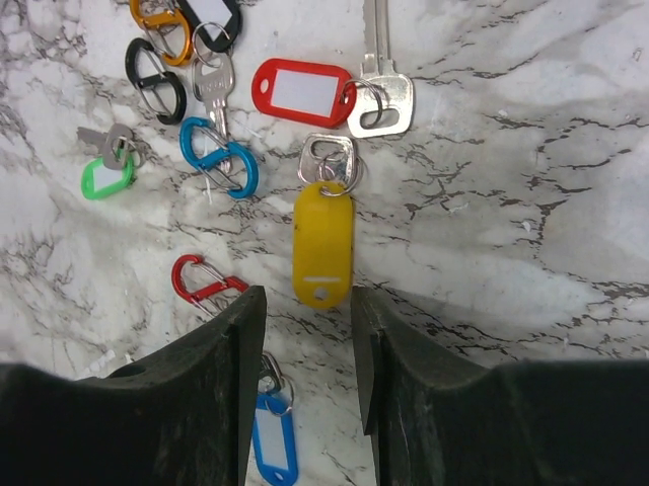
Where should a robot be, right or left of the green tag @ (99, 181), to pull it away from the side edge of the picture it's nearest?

right

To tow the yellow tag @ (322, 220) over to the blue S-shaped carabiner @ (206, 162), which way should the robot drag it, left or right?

left

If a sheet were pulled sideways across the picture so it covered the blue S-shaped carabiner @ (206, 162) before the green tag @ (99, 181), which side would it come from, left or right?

right

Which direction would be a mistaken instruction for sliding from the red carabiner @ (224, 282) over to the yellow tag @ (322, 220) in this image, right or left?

left

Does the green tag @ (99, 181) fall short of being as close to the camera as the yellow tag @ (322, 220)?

yes

